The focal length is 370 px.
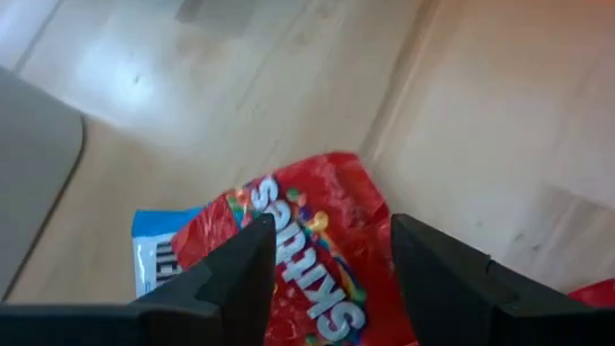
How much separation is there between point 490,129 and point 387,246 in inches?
2.13

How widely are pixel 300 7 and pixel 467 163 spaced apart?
9.8 cm

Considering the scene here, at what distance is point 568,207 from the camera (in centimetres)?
11.3

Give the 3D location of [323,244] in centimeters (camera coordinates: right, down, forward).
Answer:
(0.5, 2.3, 11.8)

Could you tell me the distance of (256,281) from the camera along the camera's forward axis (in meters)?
0.080

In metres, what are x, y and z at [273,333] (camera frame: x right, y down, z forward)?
(-0.011, 0.050, 0.115)

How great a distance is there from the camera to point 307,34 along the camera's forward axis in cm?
15.6

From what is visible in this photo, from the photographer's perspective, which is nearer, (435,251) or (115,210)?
(435,251)

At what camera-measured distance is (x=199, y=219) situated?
5.16 inches

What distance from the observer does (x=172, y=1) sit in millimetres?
185

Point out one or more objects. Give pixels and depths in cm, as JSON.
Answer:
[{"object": "red pack", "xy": [309, 257], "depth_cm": 11.7}]

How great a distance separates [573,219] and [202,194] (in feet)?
0.429

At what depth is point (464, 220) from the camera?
12.1cm

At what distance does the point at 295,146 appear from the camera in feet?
0.474

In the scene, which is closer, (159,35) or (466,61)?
(466,61)

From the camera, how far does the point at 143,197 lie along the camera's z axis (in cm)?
15.9

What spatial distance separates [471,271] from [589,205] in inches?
2.72

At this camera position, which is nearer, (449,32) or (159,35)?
(449,32)
